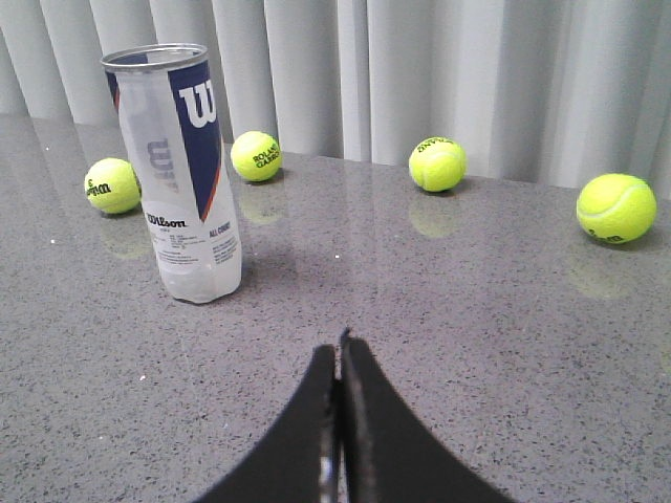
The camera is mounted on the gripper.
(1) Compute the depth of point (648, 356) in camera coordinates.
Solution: It's 14.5 in away.
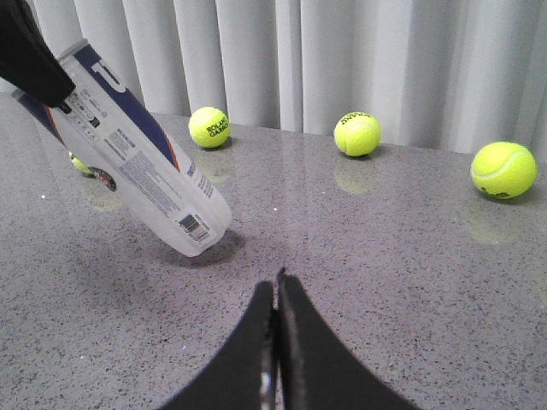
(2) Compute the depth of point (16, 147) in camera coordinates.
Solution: It's 29.7 in away.
